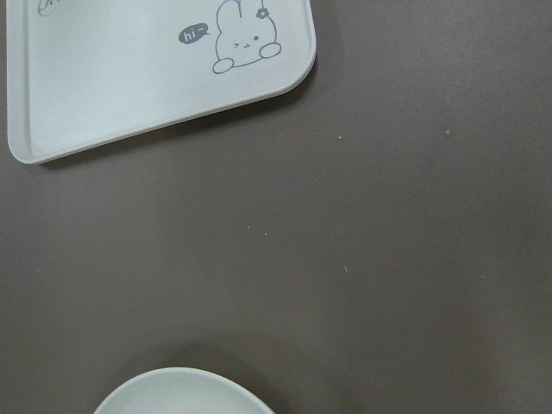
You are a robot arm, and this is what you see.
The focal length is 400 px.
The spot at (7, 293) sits 37.3 centimeters from the camera.
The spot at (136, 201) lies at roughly 33.8 centimeters from the camera.
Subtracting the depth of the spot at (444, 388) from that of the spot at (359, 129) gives 3.8 centimeters.
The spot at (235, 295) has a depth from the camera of 29.8 centimeters.
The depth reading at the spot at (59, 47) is 39.0 centimeters.
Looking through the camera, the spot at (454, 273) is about 25.1 centimeters away.
